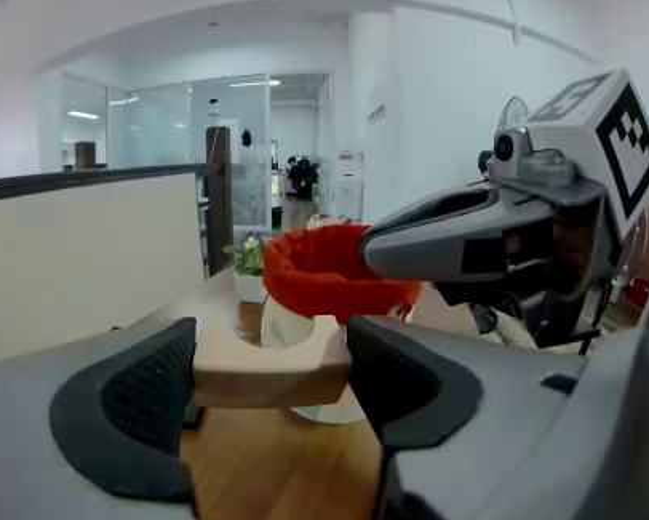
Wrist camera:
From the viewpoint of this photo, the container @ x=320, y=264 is 0.373 metres away.
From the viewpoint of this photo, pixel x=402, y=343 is 0.074 metres away.
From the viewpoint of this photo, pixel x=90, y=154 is 1.357 metres away.
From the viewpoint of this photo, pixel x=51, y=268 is 0.304 metres away.
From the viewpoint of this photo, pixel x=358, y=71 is 2.238 metres away.
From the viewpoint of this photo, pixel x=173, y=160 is 3.053 metres away.
